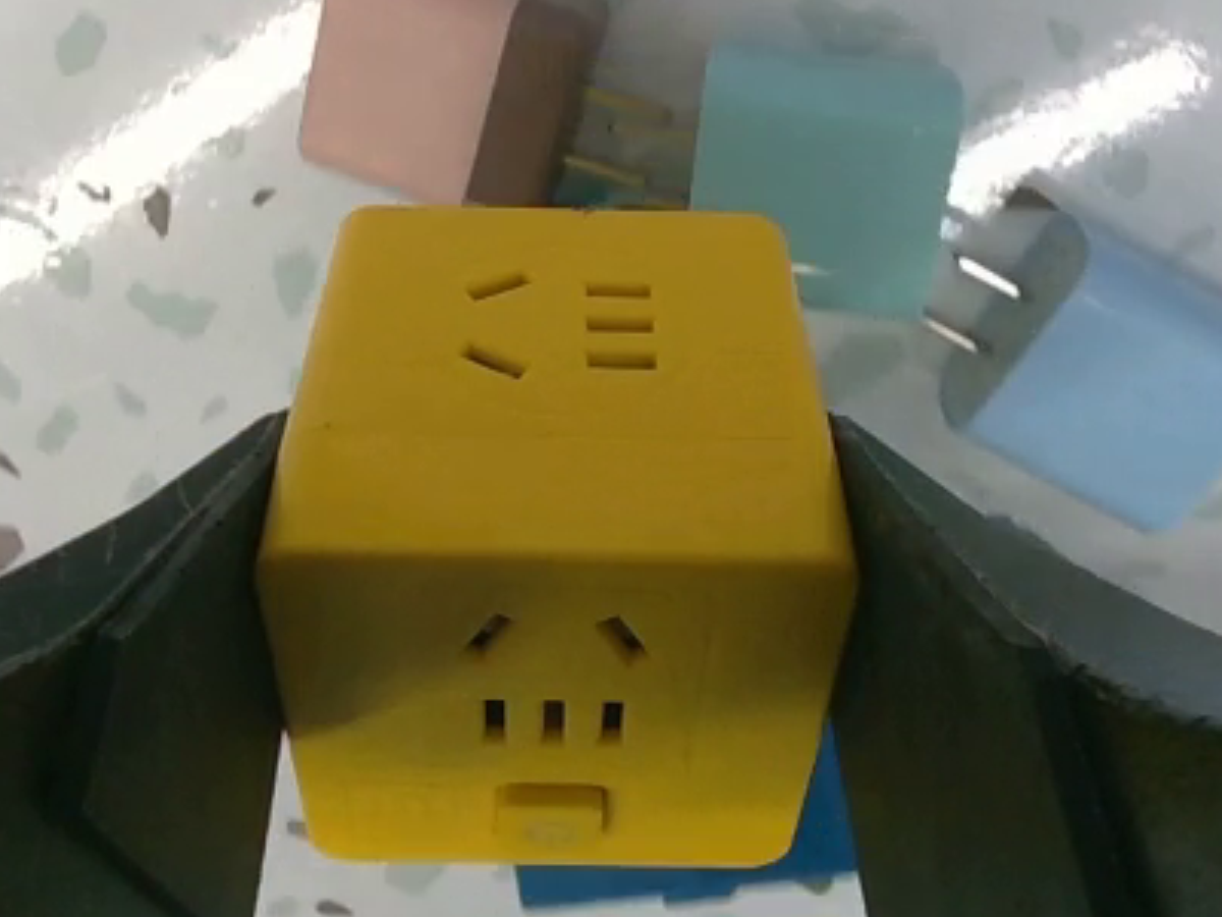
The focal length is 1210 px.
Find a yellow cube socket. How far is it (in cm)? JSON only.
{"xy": [557, 576], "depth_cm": 11.4}
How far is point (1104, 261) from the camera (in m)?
0.20
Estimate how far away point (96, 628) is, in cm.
8.4
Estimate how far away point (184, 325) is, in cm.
25.6
